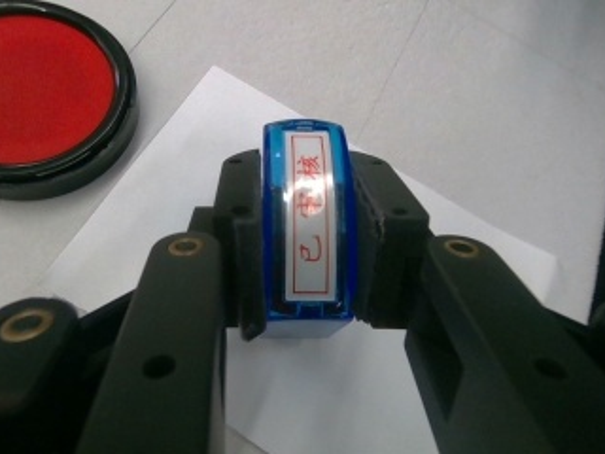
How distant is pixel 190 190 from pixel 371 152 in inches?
2.79

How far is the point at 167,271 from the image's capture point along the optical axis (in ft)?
0.23

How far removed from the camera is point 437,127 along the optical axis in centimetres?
17.3

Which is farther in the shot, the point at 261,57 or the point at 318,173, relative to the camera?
the point at 261,57

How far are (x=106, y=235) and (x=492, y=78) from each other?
6.91 inches

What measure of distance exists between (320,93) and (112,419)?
0.473 ft

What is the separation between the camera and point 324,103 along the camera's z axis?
16.3 cm

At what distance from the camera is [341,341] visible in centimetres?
13.3

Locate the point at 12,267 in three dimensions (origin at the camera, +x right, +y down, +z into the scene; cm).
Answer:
(-8.6, 1.2, 11.6)

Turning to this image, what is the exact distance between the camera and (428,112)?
0.17 metres

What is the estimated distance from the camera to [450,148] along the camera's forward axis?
0.561ft

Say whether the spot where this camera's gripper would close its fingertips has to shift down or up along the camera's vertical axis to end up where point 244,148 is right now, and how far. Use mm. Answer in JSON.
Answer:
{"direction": "up", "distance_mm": 24}

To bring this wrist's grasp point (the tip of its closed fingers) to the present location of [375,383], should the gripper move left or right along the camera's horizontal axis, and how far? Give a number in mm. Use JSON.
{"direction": "right", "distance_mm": 26}

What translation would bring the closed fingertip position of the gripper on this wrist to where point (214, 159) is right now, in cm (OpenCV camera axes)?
(-2.8, -1.9, 3.5)

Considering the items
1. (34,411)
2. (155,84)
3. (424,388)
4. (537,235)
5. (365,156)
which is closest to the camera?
(34,411)

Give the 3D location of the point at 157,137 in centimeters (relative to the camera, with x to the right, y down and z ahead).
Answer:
(-5.1, -3.1, 14.0)

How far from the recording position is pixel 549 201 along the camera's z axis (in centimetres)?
17.5

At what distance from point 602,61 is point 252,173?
20.8cm

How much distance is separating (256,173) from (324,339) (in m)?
0.06

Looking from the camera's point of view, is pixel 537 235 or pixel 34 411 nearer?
pixel 34 411

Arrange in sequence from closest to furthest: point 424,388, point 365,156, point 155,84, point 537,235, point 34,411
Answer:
point 34,411 < point 424,388 < point 365,156 < point 155,84 < point 537,235

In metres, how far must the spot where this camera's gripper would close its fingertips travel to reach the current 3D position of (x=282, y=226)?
0.01

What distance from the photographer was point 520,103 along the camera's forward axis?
0.19 meters

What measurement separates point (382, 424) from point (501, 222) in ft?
0.30

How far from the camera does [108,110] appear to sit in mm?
127

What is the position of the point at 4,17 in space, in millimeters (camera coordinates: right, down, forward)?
(-99, -69, 128)

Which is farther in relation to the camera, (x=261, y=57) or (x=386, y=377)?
(x=261, y=57)
